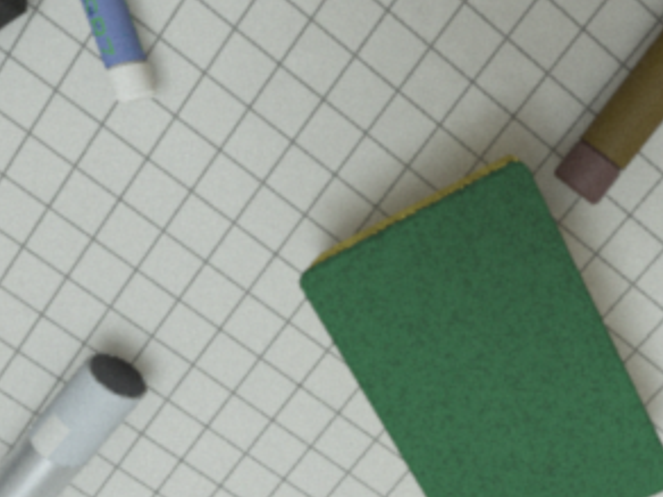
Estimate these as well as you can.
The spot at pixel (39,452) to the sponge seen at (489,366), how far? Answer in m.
0.125 meters
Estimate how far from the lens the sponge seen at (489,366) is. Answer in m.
0.177 meters
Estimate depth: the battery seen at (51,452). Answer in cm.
21.0 centimeters
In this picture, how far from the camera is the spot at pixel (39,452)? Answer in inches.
8.3 inches
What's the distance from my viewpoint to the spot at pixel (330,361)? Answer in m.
0.212 meters
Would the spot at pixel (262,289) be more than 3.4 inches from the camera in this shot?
yes
